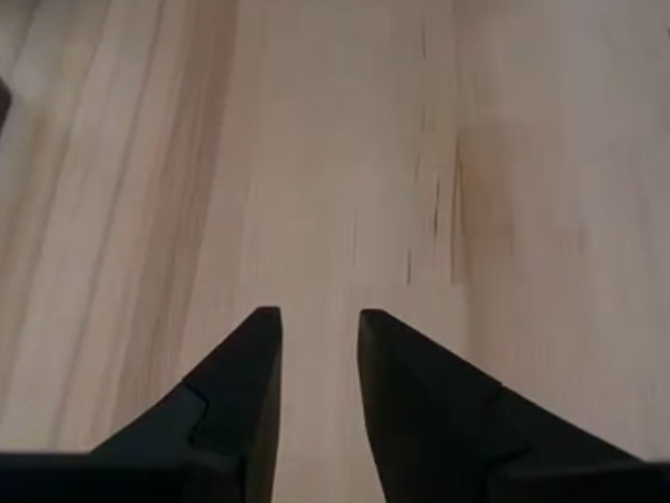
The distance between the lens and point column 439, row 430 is 71mm.
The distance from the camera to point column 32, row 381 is 256mm.
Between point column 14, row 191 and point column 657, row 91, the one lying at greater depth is point column 14, row 191.
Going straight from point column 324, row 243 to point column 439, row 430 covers 189mm.
